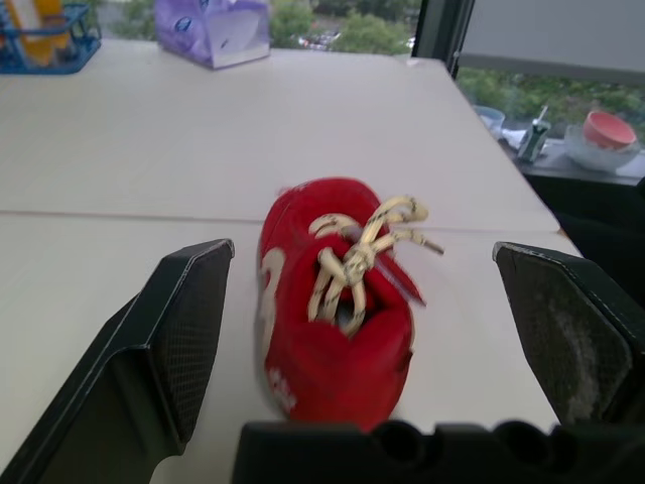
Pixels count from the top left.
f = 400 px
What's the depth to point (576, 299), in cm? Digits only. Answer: 6.9
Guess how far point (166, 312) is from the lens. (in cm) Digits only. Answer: 6.4
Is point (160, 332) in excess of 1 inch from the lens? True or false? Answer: True.
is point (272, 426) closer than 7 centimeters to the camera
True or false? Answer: True.
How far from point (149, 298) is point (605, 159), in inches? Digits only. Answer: 41.4
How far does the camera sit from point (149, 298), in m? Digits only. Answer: 0.066
